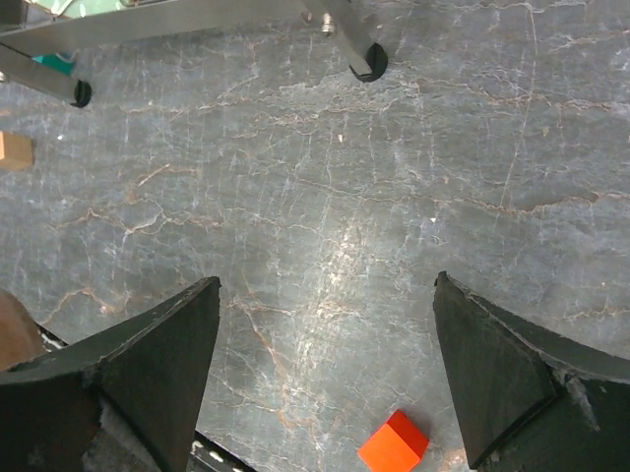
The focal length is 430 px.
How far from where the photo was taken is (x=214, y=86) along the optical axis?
319 millimetres

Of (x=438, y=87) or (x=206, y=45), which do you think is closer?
(x=438, y=87)

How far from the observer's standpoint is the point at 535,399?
7.4cm

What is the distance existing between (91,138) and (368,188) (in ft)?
0.833

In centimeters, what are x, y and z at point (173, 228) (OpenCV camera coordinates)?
(-10.6, -0.6, 32.4)

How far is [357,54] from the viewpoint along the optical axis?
23.9 cm

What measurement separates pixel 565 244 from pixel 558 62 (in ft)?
0.324

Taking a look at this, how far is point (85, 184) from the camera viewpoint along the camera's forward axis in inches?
14.45

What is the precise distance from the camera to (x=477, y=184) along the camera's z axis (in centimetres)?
23.7

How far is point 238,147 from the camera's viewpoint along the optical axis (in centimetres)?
30.6

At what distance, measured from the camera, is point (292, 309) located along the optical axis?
27.9 centimetres

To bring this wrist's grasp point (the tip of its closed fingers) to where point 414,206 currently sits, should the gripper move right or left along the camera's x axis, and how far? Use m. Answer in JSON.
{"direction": "right", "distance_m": 0.055}

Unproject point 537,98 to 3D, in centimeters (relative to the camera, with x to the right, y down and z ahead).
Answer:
(12.2, -7.5, 22.7)

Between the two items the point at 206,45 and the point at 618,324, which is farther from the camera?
the point at 206,45

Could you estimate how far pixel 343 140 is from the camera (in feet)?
0.894

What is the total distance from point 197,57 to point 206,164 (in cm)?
8.5

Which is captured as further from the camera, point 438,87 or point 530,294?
point 438,87

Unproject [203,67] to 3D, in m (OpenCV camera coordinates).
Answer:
(-0.084, -0.128, 0.324)

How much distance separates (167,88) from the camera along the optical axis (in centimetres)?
33.7

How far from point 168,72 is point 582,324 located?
331 millimetres

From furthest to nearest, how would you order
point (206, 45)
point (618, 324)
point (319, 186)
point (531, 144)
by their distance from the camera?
point (206, 45) → point (319, 186) → point (531, 144) → point (618, 324)

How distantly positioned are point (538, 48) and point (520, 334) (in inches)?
7.99

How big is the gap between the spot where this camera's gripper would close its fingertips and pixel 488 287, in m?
0.123

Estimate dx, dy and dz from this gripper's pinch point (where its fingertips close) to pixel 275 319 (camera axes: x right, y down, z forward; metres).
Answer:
(-0.030, 0.038, 0.134)

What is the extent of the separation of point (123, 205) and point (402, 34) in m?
0.246

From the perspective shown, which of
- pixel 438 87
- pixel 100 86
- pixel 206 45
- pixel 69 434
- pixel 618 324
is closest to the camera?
pixel 69 434

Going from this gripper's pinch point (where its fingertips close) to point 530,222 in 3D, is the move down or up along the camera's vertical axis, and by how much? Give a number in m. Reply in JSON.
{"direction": "up", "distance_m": 0.024}
